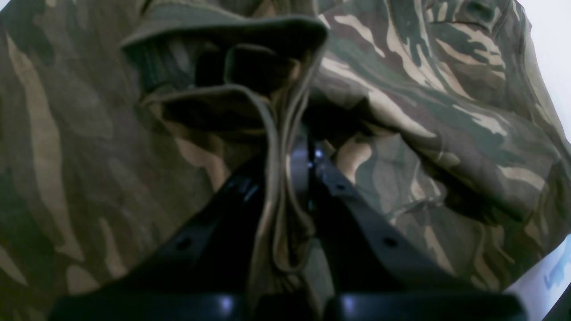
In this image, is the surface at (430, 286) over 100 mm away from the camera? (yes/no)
no
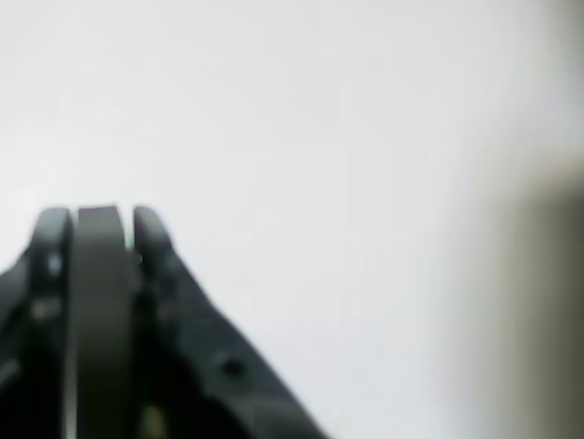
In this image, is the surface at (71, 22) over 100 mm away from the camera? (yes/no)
yes
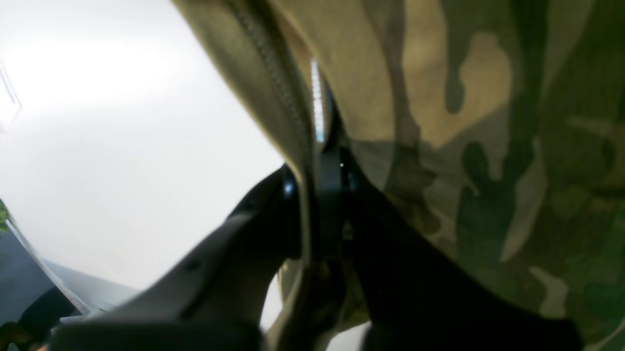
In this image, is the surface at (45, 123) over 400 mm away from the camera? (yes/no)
no
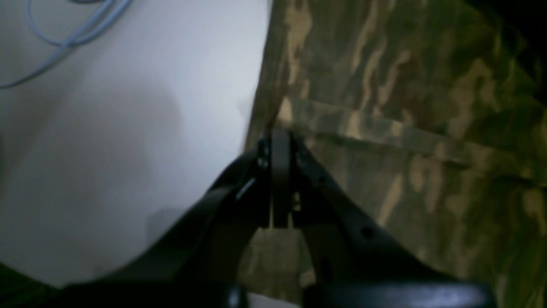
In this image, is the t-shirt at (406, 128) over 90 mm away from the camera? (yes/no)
yes
